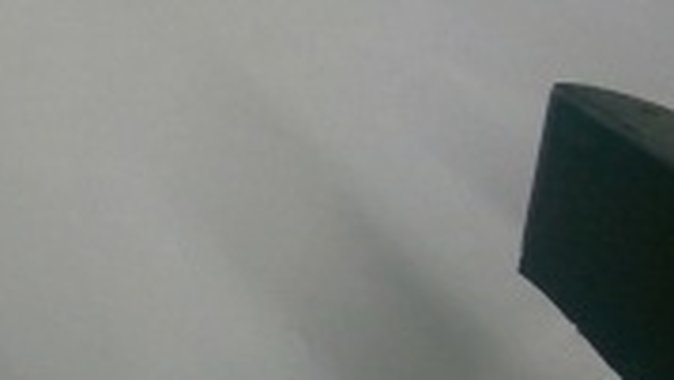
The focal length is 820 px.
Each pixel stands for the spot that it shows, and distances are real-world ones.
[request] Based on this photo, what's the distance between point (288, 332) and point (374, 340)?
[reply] 15 millimetres.
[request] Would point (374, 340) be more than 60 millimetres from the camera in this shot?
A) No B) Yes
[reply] B
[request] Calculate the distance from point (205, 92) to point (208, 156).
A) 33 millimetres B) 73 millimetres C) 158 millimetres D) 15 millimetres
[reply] D
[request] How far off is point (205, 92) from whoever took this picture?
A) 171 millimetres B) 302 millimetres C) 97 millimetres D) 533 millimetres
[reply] A
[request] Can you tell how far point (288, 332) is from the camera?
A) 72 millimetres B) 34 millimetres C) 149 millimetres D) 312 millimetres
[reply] C
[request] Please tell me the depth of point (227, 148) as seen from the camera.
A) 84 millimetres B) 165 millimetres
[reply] B
